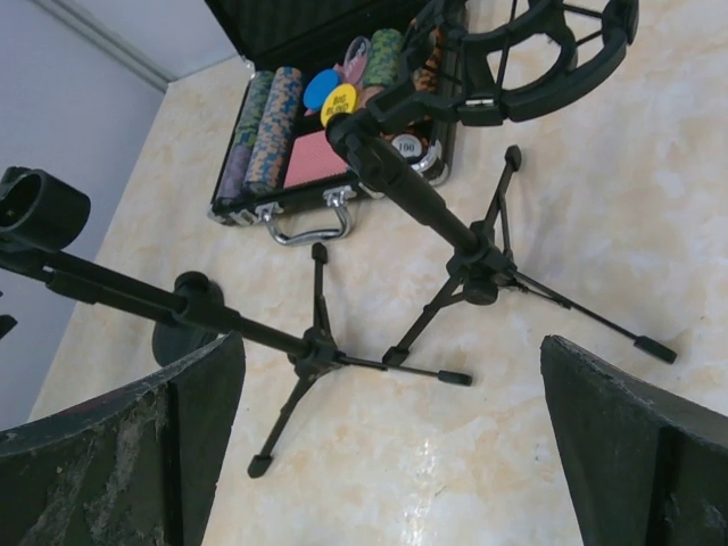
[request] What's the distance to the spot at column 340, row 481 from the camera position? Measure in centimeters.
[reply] 37.9 centimeters.
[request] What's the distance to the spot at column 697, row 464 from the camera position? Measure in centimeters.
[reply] 6.6 centimeters.
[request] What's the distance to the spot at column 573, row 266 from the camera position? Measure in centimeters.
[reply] 32.6 centimeters.
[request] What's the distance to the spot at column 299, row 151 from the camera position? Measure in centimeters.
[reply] 53.4 centimeters.
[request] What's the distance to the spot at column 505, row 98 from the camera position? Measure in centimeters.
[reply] 18.1 centimeters.
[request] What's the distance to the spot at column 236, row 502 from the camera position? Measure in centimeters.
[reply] 43.8 centimeters.
